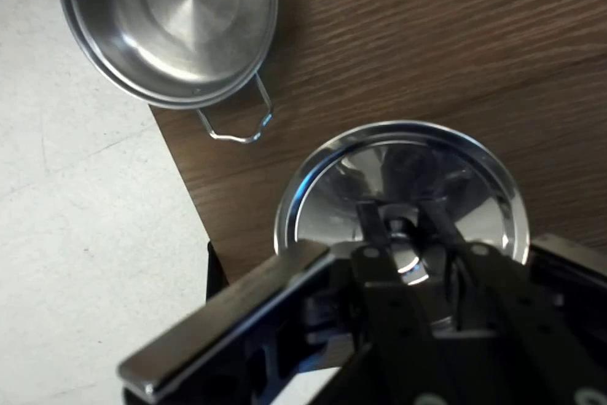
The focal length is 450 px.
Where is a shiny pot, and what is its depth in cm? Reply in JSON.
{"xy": [171, 21], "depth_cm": 22.8}
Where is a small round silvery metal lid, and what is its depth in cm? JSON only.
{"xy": [398, 163], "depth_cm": 17.6}
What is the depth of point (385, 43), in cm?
22.0
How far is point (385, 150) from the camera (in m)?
0.17
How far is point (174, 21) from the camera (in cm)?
22.8
